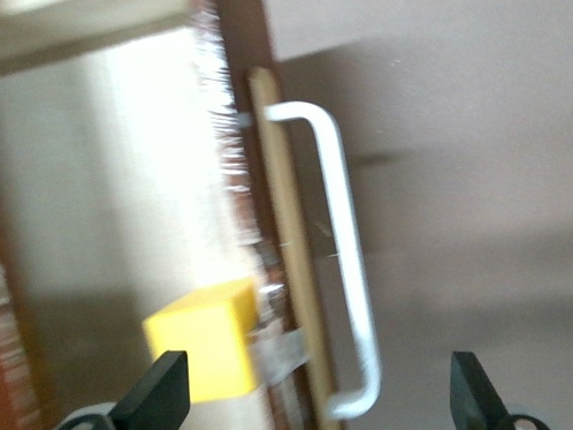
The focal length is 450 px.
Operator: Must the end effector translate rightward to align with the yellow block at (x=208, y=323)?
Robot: Nope
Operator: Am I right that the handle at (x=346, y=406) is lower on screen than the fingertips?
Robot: Yep
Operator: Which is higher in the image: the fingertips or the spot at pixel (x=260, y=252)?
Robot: The spot at pixel (x=260, y=252)
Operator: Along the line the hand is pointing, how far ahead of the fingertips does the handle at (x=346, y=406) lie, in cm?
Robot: Approximately 6.5 cm
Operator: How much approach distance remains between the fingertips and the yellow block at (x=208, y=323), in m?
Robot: Approximately 0.051 m
